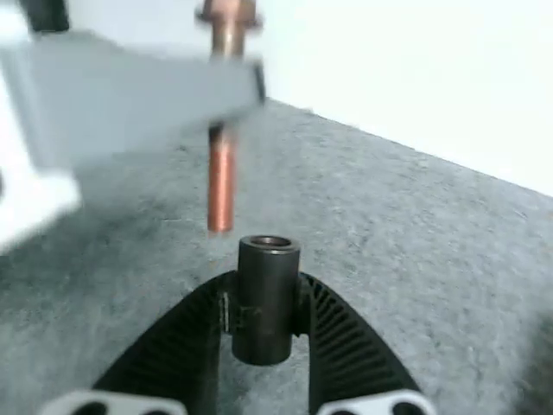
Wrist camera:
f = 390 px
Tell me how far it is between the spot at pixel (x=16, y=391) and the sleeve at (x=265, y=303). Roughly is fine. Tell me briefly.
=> Around 16 cm, point to point.
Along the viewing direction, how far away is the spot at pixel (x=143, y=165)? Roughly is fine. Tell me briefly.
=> Around 36 cm.
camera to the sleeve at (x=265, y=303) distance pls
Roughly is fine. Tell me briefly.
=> It's about 12 cm away.
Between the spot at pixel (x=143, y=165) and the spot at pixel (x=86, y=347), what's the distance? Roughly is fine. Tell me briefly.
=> Approximately 18 cm.
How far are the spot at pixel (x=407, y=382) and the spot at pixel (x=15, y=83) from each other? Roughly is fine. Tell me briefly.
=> I'd say 9 cm.
